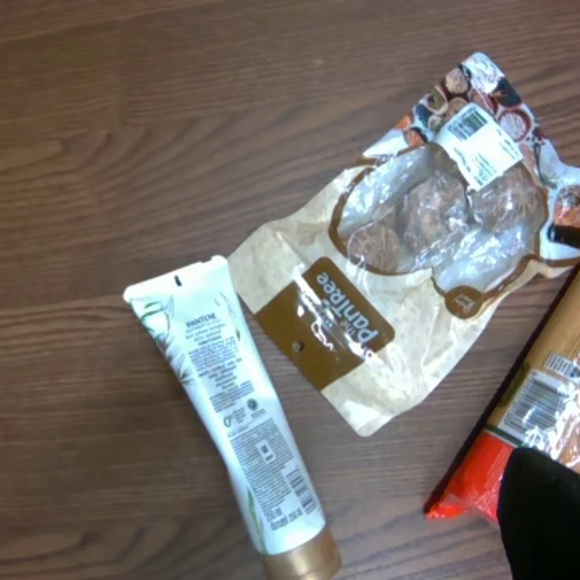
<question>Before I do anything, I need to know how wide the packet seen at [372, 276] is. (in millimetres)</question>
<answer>134 millimetres</answer>
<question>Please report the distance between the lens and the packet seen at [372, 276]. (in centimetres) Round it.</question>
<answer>34 centimetres</answer>
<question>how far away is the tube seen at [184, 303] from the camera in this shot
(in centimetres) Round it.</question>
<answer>35 centimetres</answer>
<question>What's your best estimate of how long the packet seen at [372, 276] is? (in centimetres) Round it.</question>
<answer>22 centimetres</answer>
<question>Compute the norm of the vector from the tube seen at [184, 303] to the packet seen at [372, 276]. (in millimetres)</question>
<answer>123 millimetres</answer>
